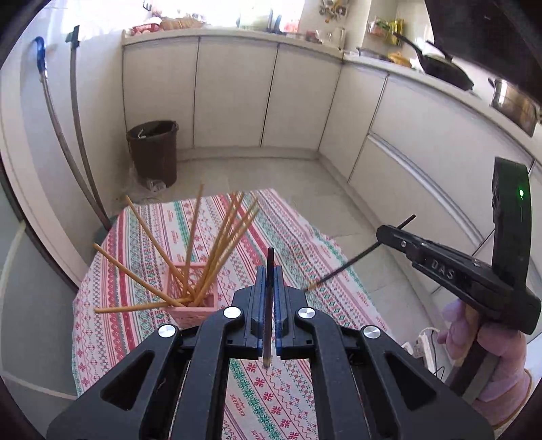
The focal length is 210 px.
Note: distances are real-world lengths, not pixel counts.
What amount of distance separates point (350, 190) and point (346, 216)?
0.188m

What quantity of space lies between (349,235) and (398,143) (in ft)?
1.564

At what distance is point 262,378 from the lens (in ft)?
0.854

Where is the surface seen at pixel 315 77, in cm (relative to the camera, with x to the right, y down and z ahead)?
(25.2, -82.2, 96.6)

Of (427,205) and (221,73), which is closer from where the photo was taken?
(427,205)

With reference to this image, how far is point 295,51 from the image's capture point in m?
0.834

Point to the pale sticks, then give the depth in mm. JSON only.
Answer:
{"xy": [217, 244], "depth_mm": 268}

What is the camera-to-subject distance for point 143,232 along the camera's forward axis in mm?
420

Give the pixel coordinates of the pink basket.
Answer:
[195, 306]

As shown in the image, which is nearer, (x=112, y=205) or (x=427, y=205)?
(x=427, y=205)

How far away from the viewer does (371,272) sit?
782 mm

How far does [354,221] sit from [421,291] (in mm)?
488

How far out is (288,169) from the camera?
49.72 inches

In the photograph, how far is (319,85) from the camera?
3.315 ft

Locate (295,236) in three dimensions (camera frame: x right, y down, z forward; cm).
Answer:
(5.7, 3.5, 48.9)

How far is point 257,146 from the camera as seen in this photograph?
1.226m

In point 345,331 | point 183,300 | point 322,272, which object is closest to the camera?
point 345,331

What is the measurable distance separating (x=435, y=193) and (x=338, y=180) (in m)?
0.666

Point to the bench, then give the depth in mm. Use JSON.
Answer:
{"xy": [298, 244], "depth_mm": 469}

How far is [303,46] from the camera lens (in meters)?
0.811
